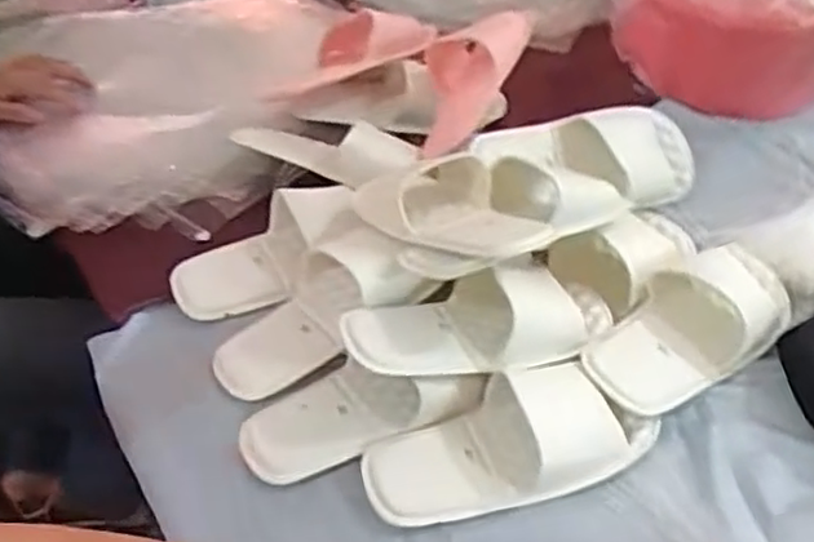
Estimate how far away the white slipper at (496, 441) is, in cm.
64.0
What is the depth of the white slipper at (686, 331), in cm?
71.1
